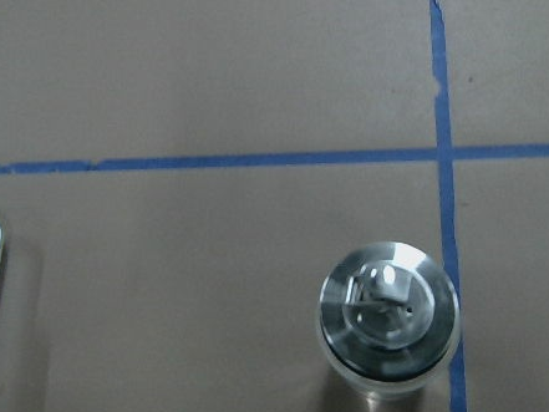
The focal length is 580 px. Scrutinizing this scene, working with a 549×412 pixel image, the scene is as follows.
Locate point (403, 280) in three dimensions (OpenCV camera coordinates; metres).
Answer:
(0.048, 0.028, 0.215)

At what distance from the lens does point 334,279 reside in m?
0.229

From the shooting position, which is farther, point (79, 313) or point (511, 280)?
point (79, 313)

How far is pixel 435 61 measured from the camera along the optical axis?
0.427 m

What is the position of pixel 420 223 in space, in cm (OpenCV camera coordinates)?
(9.9, 1.2, 39.2)

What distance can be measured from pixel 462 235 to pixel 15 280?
323 mm

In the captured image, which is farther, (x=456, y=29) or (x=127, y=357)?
(x=456, y=29)

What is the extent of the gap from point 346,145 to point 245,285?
124 mm

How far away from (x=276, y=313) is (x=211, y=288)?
0.164 feet

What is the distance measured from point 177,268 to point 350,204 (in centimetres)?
13.1

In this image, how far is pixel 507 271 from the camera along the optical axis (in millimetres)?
373

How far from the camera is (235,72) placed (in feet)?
1.478

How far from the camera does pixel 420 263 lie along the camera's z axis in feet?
0.733

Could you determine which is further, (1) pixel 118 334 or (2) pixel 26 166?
(2) pixel 26 166

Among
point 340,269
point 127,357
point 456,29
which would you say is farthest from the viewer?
point 456,29

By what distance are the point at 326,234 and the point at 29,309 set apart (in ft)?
0.731

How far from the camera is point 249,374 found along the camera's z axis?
37.9cm

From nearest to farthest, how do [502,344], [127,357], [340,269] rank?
1. [340,269]
2. [502,344]
3. [127,357]

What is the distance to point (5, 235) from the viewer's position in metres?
0.439

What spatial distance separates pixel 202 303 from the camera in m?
0.398

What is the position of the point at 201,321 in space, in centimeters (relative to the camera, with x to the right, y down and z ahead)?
(-5.0, 8.0, 39.5)

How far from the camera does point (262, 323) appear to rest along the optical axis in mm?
388

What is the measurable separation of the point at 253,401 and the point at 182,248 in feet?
0.383
